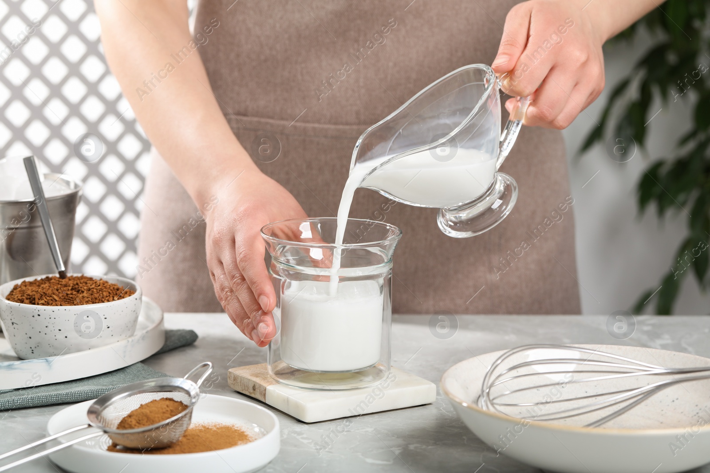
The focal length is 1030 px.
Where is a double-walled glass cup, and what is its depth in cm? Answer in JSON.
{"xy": [331, 302], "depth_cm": 61.0}
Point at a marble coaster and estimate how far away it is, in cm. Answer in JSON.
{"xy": [332, 400], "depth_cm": 60.8}
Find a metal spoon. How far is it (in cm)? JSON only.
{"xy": [45, 213], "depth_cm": 71.9}
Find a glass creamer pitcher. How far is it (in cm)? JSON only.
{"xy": [447, 152], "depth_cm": 59.8}
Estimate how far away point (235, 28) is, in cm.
94.0
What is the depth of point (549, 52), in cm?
69.6
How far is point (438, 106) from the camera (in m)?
0.640
